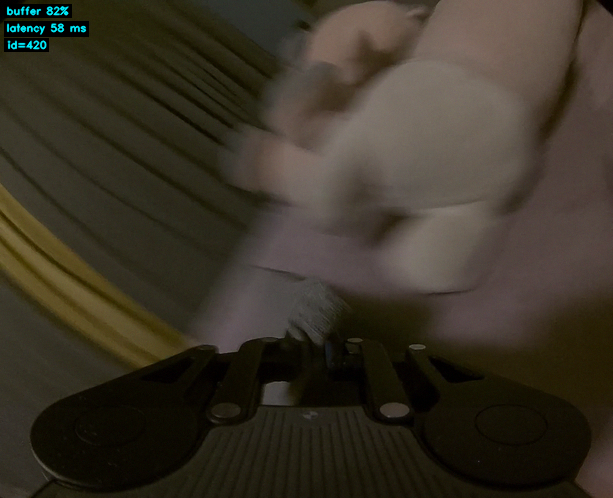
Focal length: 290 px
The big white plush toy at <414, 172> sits 178 mm from the camera.
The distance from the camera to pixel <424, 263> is 186 mm.
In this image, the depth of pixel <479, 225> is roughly 173 mm.
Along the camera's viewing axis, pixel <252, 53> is 1223 mm out.
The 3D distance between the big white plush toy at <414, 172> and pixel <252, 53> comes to 1540 mm.
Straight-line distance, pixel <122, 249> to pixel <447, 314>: 1273 mm.
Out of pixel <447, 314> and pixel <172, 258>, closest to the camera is pixel <447, 314>.
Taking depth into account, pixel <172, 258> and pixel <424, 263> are 1204 mm apart.
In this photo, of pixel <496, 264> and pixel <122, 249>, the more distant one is pixel <122, 249>.
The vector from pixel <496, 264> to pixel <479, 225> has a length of 29 mm.
